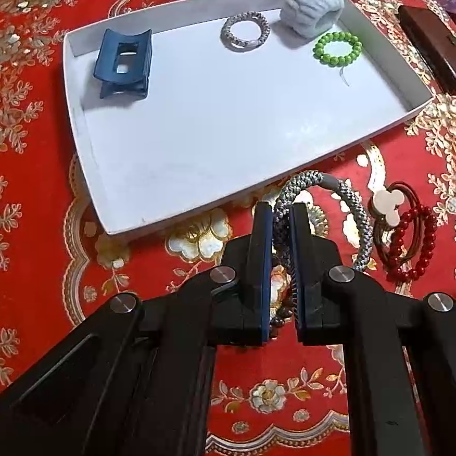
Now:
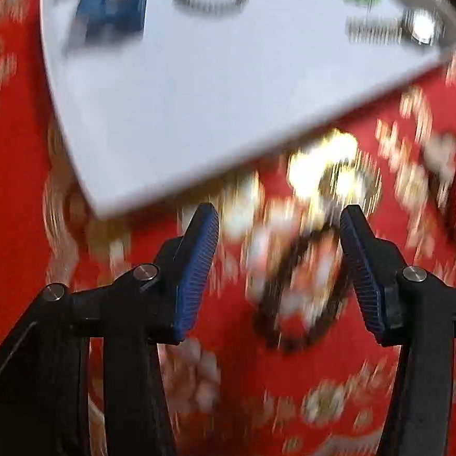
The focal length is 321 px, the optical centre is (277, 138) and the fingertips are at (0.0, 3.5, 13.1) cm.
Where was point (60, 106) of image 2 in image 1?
[79, 148]
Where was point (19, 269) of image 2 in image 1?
[41, 270]
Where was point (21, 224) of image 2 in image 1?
[45, 235]
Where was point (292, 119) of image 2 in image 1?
[263, 170]
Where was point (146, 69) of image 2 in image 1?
[150, 120]
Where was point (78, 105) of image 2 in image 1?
[95, 149]
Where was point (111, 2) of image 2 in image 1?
[121, 66]
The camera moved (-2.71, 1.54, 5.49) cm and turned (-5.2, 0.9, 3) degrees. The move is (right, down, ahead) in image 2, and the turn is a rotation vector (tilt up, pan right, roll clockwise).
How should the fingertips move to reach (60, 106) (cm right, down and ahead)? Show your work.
In image 1: (79, 148)
Lens distortion: too large to triangulate
Depth ≈ 14.7 cm
Right of the camera ≈ -11.9 cm
Down from the camera ≈ -1.7 cm
Offset = (right, down, depth) − fingertips = (-11.9, -1.7, 14.7) − (0.0, 3.5, 13.1) = (-11.9, -5.2, 1.6) cm
Would closing now pinch that exact spot? no
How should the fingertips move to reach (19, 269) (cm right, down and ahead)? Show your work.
In image 1: (41, 270)
Lens distortion: too large to triangulate
Depth ≈ 12.8 cm
Right of the camera ≈ -14.8 cm
Down from the camera ≈ 7.6 cm
Offset = (right, down, depth) − fingertips = (-14.8, 7.6, 12.8) − (0.0, 3.5, 13.1) = (-14.8, 4.1, -0.3) cm
Would closing now pinch that exact spot? no
